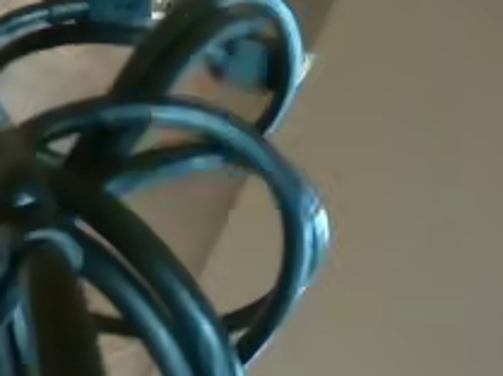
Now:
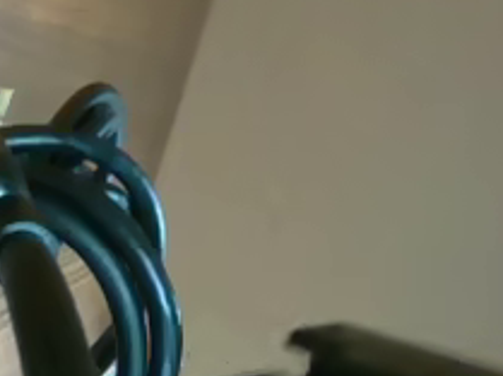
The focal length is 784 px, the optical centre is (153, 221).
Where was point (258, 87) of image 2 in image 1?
[323, 184]
